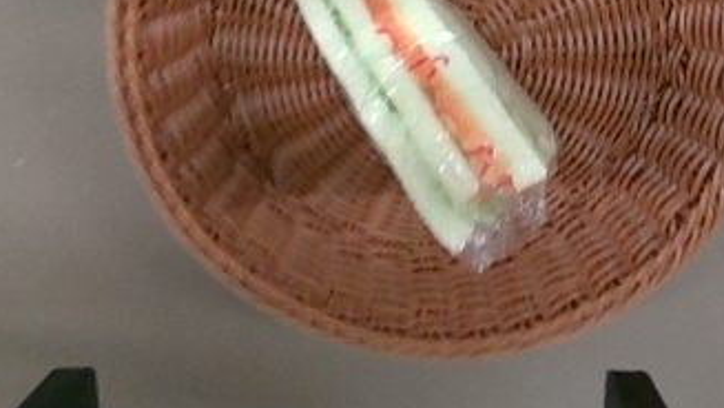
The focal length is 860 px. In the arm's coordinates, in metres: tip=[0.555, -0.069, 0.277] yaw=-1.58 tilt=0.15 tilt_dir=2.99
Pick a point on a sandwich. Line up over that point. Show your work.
Sandwich: at (421, 94)
Where the gripper would land: (397, 94)
Gap right in the picture ≈ 0.009 m
Gap up in the picture ≈ 0.000 m
Picture right, in the arm's axes = (cos(yaw), sin(yaw)) = (cos(-1.58), sin(-1.58)) = (-0.009, -1.000)
Picture up, in the arm's axes = (-sin(yaw), cos(yaw)) = (1.000, -0.009)
Move = gap right × picture right + gap up × picture up = 0.009 × (-0.009, -1.000) + 0.000 × (1.000, -0.009) = (0.000, -0.009) m
Target = tip + move = (0.555, -0.069) + (0.000, -0.009) = (0.555, -0.078) m
Length of the move = √(0.000² + (-0.009)²) = 0.009 m
Lined up before the move (within 0.02 m)? 0.009 < 0.02, so yes
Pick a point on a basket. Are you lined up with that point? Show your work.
Basket: at (218, 162)
Where the gripper would land: (397, 94)
Gap right in the picture ≈ -0.092 m
Gap up in the picture ≈ -0.055 m
Picture right, in the arm's axes = (cos(yaw), sin(yaw)) = (cos(-1.58), sin(-1.58)) = (-0.009, -1.000)
Picture up, in the arm's axes = (-sin(yaw), cos(yaw)) = (1.000, -0.009)
Move = gap right × picture right + gap up × picture up = -0.092 × (-0.009, -1.000) + (-0.055) × (1.000, -0.009) = (-0.054, 0.092) m
Target = tip + move = (0.555, -0.069) + (-0.054, 0.092) = (0.501, 0.023) m
Length of the move = √((-0.054)² + 0.092²) = 0.107 m
Lined up (within 0.02 m)? 0.107 ≥ 0.02, so no
